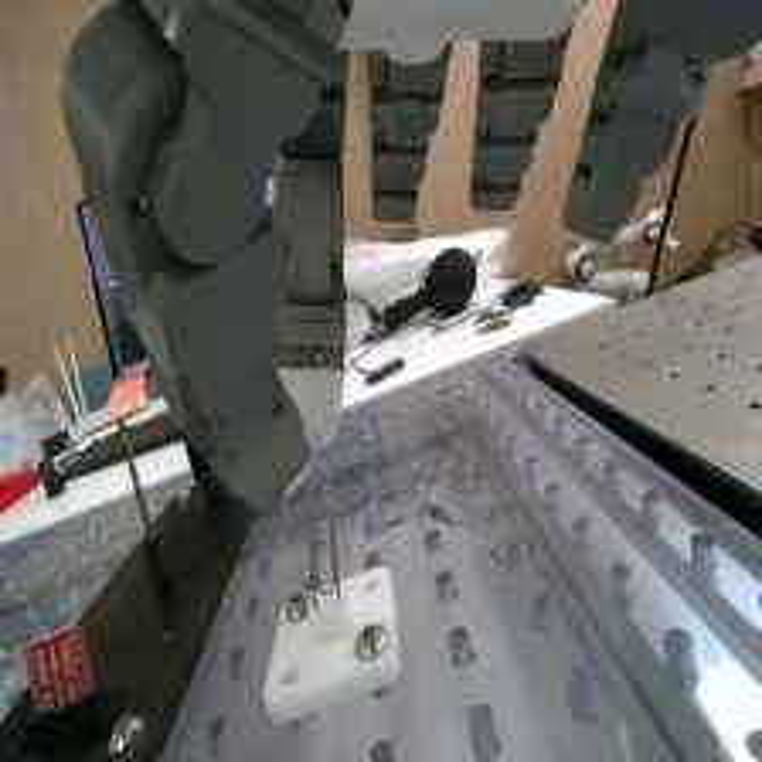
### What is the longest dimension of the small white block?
4cm

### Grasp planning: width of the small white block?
3cm

